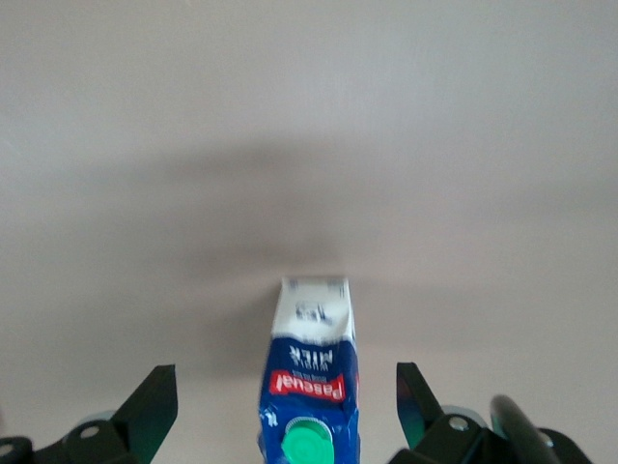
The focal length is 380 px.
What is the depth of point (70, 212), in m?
0.414
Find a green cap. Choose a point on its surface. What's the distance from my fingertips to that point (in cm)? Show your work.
Where the fingertips would meet: at (286, 369), depth ~ 16.4 cm
Green cap: at (307, 440), depth ~ 24.6 cm
Forward = object depth - fingertip depth = 24.6 - 16.4 = 8.2 cm
Right of the fingertips ~ 0.8 cm
Down from the fingertips ~ 7.7 cm
Distance = sqrt(forward**2 + right**2 + down**2) = sqrt(8.2**2 + 0.8**2 + 7.7**2) = 11.3 cm
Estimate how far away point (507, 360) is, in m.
0.463
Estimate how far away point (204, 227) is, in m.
0.418
